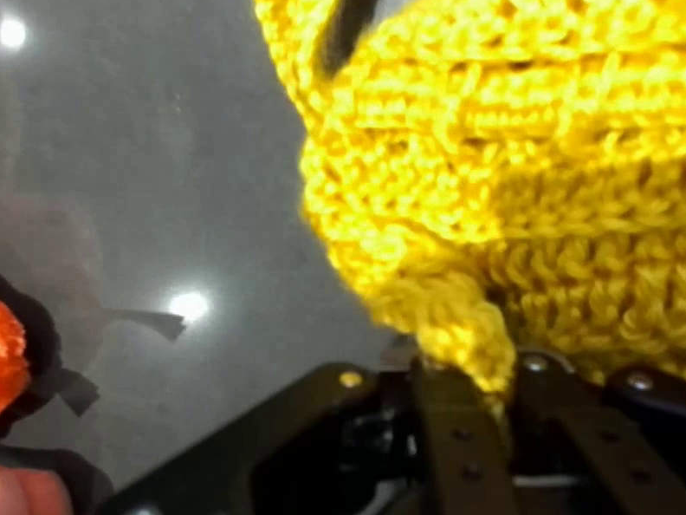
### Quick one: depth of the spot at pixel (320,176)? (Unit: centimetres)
It's about 16.0 centimetres away.

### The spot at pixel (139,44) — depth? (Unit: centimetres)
It's 19.9 centimetres away.

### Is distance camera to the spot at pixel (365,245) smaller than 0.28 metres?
Yes

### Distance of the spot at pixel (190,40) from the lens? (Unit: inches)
Close to 7.6 inches.

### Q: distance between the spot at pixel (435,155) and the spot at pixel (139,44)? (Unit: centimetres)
Estimated: 10.8 centimetres.

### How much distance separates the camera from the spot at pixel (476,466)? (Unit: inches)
The depth is 3.5 inches.

